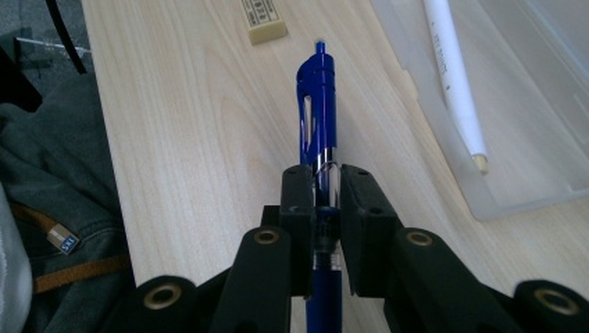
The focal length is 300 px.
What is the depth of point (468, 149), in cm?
14.0
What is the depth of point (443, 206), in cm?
14.4
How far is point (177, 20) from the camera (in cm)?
20.2
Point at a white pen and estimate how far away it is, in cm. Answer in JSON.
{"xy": [445, 39], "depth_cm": 16.7}
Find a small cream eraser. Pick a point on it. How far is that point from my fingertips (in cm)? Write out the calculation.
Where the fingertips would meet: at (318, 184), depth ≈ 11.2 cm
Small cream eraser: at (267, 25), depth ≈ 18.0 cm
Forward = object depth − fingertip depth = 18.0 − 11.2 = 6.8 cm
Right of the fingertips ≈ -2.5 cm
Down from the fingertips ≈ -9.1 cm
Straight-line distance = √(forward² + right² + down²) = √(6.8² + (-2.5)² + (-9.1)²) = 11.6 cm
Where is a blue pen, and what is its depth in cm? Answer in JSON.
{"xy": [316, 74], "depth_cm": 10.4}
